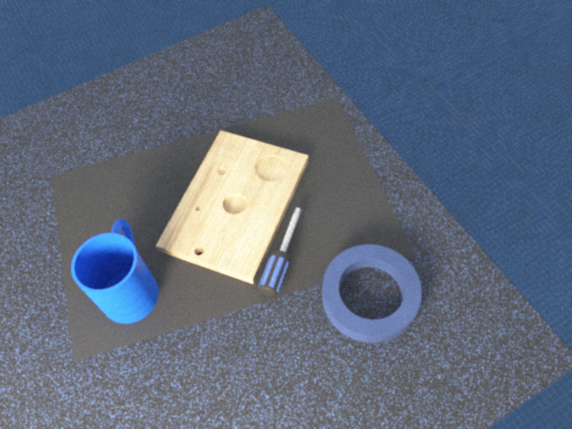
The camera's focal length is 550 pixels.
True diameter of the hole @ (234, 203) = 3.3 centimeters
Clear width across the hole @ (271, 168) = 4.4 centimeters
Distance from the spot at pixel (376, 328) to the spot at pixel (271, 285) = 13.0 centimeters
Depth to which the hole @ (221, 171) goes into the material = 0.4 centimeters
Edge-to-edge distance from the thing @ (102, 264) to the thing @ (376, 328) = 19.9 centimeters
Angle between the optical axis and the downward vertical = 31 degrees
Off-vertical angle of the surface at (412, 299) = 90 degrees
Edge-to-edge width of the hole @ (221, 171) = 1.2 centimeters
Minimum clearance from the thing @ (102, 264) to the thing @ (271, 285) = 12.3 centimeters
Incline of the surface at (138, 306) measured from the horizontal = 90 degrees
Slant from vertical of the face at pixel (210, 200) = 90 degrees
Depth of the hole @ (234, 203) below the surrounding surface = 0.8 centimeters
